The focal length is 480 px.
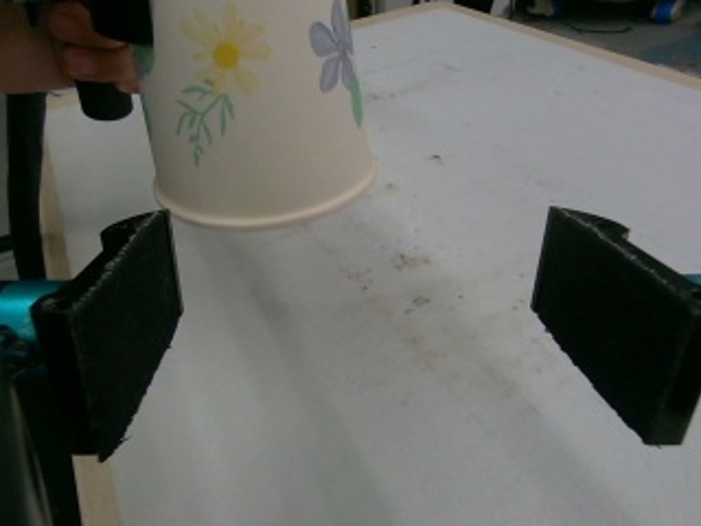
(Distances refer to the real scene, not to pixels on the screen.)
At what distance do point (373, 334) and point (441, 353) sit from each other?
33 millimetres

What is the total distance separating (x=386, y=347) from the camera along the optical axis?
230 mm

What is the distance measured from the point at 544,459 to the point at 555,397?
1.16 inches

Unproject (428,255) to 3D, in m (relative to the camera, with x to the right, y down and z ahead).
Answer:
(0.044, -0.004, 0.277)

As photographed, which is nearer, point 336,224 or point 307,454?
point 307,454

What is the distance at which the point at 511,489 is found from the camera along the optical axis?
181mm

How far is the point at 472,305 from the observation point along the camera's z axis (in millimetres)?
248

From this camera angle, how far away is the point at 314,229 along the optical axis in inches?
11.76

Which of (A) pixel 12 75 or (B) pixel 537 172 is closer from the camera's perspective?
(A) pixel 12 75

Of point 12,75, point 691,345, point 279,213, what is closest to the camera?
point 691,345

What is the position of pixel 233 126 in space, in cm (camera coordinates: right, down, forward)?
(-3.4, -4.0, 13.7)

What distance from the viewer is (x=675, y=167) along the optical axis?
1.094ft

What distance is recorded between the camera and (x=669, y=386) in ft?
0.250

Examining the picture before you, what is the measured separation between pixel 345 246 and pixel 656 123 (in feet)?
0.893

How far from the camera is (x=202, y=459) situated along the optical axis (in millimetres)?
191

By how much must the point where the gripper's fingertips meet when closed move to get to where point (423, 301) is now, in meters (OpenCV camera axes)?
(0.036, 0.014, 0.138)

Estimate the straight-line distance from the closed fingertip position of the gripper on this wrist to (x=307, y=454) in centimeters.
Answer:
10.8

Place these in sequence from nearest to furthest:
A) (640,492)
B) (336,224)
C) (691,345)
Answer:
(691,345) < (640,492) < (336,224)

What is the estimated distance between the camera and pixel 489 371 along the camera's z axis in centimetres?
21.9

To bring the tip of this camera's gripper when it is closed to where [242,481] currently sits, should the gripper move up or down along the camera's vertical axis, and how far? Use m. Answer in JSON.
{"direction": "down", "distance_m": 0.079}

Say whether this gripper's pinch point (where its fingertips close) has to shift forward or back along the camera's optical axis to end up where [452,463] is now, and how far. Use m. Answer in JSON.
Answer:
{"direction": "forward", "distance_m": 0.075}

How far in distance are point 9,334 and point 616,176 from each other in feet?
1.152

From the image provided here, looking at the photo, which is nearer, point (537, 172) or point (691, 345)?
point (691, 345)

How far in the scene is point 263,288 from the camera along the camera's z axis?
26.2cm

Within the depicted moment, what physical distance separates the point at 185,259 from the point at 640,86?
0.409m

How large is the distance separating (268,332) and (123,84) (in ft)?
0.441

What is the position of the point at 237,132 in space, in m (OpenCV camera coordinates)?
(-0.033, -0.038, 0.138)
